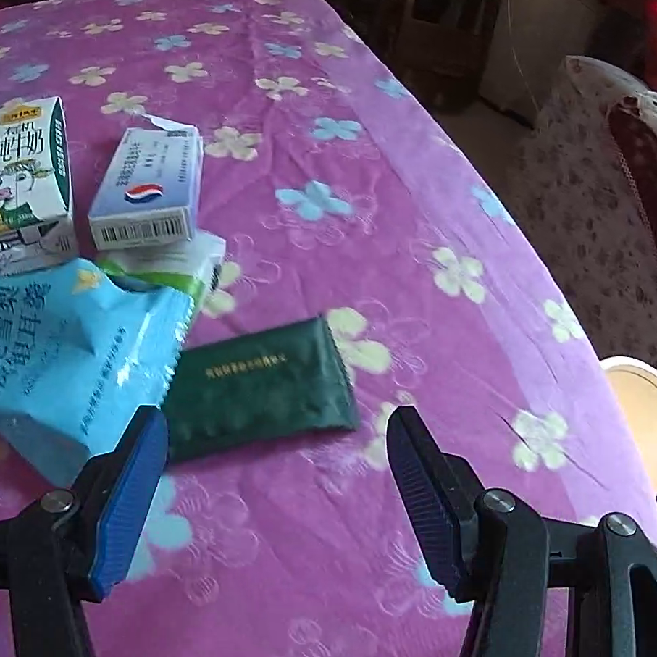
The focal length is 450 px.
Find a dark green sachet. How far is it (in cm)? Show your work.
Location: (264, 387)
Endpoints: (244, 334), (264, 441)
Span in pixels = √((264 - 244)² + (441 - 334)²) = 109 px
True span ≈ 4.2 cm
Depth = focal length · true span / span in pixels = 450 · 4.2 / 109 = 17.3 cm
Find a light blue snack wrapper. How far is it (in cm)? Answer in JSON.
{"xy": [36, 355], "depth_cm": 14.0}
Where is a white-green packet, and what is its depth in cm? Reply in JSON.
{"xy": [177, 264], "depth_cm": 19.1}
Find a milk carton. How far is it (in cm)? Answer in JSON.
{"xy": [25, 185], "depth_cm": 18.4}
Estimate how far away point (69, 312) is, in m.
0.14
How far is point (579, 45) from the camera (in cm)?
108.4
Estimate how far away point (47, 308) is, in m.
0.15
